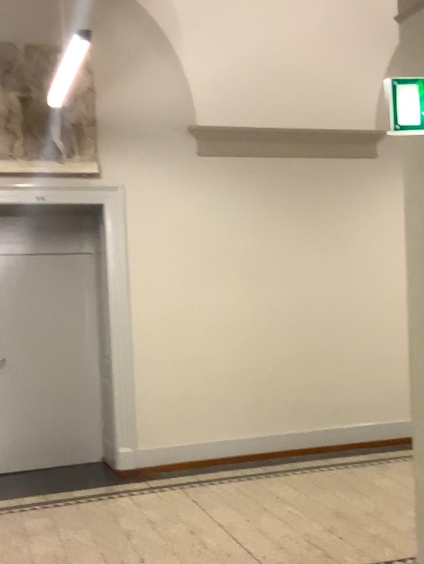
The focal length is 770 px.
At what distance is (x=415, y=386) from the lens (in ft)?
11.7

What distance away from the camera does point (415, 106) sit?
289 centimetres

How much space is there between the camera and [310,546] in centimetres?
447

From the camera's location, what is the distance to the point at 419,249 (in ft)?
11.6
